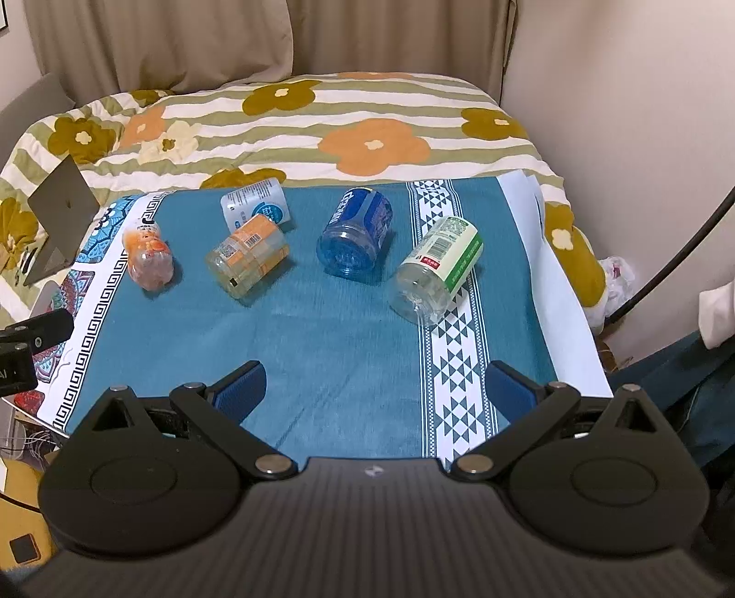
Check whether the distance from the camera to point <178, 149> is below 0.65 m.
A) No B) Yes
A) No
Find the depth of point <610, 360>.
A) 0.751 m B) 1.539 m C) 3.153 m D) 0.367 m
A) 0.751 m
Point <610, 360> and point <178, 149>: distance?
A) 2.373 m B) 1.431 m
B) 1.431 m
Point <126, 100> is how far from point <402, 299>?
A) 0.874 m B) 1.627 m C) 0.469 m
B) 1.627 m
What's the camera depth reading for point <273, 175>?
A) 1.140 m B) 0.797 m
B) 0.797 m
